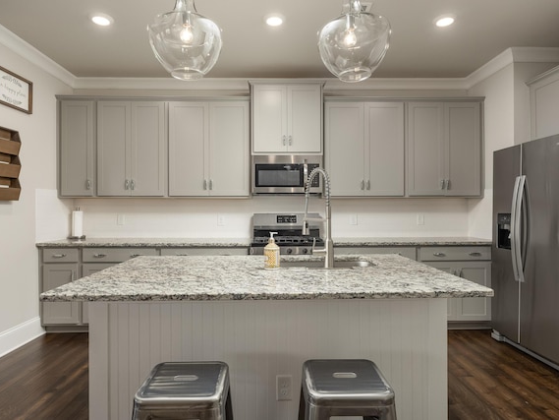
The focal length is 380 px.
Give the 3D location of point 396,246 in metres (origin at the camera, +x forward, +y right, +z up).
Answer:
(3.82, 1.17, -0.36)

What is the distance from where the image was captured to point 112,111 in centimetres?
402

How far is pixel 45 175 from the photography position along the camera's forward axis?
150 inches

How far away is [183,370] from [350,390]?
61cm

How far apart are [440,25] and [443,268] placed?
2.22 meters

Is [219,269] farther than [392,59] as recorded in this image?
No

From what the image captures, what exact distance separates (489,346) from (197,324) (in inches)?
113

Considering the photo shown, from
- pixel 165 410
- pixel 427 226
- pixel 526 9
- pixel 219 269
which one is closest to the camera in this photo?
pixel 165 410

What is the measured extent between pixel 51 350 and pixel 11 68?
2474 millimetres

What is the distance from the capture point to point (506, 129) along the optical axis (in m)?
3.75

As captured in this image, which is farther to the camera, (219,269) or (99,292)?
(219,269)

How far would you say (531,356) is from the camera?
3.12m

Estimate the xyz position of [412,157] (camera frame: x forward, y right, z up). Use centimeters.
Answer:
(412, 143, 56)

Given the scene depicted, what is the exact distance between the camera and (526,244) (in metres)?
3.07

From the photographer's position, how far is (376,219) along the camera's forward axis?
14.5ft

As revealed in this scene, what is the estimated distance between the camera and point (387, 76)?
14.0 feet

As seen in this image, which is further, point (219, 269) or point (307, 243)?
point (307, 243)

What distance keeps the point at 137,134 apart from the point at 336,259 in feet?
8.97

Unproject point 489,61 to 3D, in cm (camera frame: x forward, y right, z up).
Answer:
(389, 214, 151)

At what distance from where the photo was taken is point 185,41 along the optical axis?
1.57 metres

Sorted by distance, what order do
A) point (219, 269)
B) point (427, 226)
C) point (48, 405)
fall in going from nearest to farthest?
point (219, 269) → point (48, 405) → point (427, 226)

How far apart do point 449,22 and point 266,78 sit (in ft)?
6.29

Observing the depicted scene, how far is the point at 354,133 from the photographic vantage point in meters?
4.09
